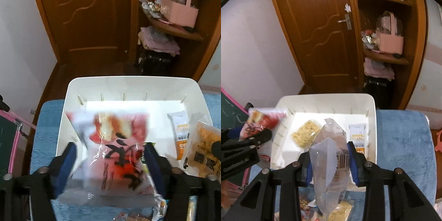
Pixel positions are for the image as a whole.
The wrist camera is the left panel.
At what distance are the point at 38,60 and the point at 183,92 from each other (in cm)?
120.0

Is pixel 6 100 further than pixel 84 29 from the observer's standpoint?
No

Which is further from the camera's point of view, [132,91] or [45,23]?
[45,23]

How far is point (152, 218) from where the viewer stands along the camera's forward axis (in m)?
0.180

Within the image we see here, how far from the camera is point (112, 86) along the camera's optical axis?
0.306 m

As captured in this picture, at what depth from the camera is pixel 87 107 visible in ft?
1.131

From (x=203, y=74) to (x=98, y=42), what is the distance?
103.8 cm

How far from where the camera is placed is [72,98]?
294 millimetres

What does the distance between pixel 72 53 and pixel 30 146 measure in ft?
3.513

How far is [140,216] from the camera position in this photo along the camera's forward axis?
0.190 metres

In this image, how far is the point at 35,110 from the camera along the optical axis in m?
1.061

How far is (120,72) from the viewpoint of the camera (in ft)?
4.420

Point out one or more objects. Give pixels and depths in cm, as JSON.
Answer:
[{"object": "white bin", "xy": [197, 95], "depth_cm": 26.2}]

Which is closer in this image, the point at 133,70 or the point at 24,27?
the point at 24,27

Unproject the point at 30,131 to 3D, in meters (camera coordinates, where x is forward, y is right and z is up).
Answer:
(0.942, -0.684, -0.176)

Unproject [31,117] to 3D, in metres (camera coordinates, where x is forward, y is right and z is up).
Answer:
(0.999, -0.700, -0.062)

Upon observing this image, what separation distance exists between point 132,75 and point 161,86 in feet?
3.538

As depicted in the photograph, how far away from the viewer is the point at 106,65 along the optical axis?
4.632 feet
